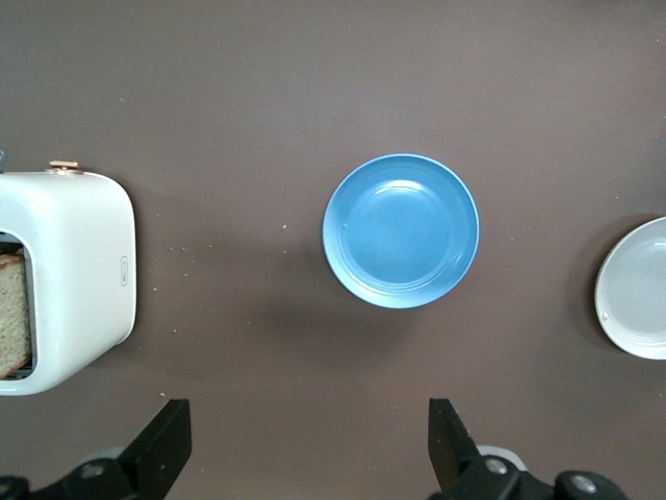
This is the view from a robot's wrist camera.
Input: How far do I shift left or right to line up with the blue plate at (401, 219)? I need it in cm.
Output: right 9.4 centimeters
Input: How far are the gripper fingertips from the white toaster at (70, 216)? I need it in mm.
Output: 363 millimeters
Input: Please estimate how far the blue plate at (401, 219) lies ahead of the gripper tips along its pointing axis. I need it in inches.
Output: 14.7 inches
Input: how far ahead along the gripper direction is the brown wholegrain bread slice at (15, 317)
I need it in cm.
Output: 21.7 centimeters
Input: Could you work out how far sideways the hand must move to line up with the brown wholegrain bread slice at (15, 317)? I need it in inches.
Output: left 11.7 inches
